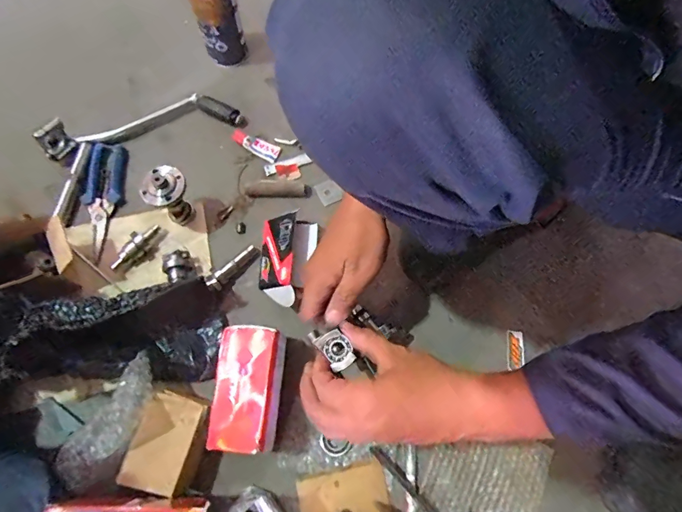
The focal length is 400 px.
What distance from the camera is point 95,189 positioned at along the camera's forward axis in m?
0.568

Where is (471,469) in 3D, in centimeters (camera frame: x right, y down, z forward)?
(15.2, 24.8, 47.1)

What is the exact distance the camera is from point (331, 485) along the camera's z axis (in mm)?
465

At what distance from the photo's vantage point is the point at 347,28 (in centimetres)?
22.0

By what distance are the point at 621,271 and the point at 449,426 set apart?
0.345 meters

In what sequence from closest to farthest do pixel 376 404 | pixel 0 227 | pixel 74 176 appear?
pixel 376 404
pixel 0 227
pixel 74 176

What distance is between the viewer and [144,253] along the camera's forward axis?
21.14 inches

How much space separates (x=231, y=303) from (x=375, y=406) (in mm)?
272

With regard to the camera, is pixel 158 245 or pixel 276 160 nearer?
pixel 158 245

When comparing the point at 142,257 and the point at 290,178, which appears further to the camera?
the point at 290,178

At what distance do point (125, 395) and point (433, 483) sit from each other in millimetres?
347

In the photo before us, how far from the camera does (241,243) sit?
561 millimetres

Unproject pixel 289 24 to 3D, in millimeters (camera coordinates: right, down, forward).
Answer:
(-28, -125, 217)

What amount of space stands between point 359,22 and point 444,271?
0.366m

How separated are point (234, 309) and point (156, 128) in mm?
316

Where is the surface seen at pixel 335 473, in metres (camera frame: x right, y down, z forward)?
(-0.006, 0.251, 0.468)

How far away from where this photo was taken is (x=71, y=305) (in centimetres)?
44.0

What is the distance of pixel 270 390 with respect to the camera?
42.3 centimetres

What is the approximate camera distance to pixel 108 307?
1.437 feet

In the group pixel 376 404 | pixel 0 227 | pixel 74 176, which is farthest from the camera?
pixel 74 176

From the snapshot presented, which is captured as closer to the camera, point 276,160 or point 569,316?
point 569,316

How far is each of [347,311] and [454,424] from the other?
5.20 inches

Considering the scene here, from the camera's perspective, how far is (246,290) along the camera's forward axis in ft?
1.756
